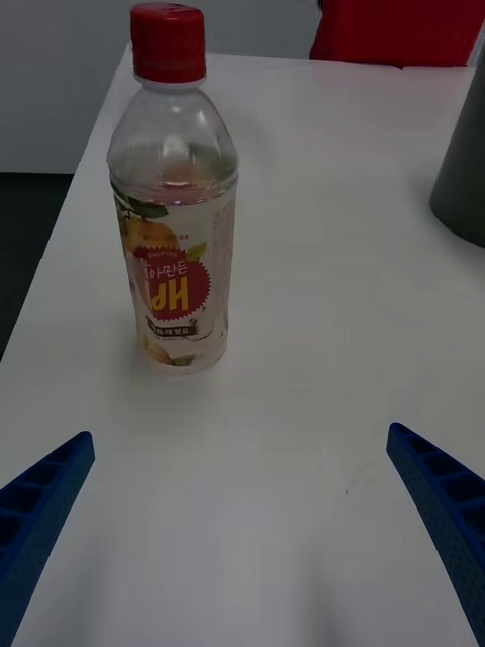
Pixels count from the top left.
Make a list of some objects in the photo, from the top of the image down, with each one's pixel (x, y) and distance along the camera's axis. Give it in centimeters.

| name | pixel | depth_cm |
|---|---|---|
| red chair | [394, 32] | 82.9 |
| plastic bottle with red cap | [173, 161] | 17.6 |

